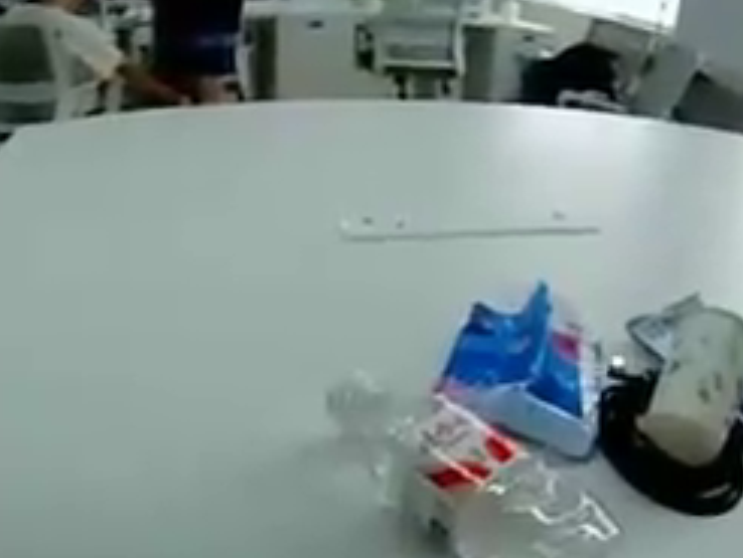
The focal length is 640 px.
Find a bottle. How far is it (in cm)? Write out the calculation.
Position in the image: (517, 520)
Endpoints: (432, 526), (511, 438)
Apparent span = sqrt((511 - 432)^2 + (526 - 438)^2) = 118 px
Real span: about 5.6 cm
Distance = focal length * real span / apparent span = 640 * 5.6 / 118 = 30.4 cm
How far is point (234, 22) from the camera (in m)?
2.41
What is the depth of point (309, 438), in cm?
37.9
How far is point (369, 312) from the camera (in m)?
0.50
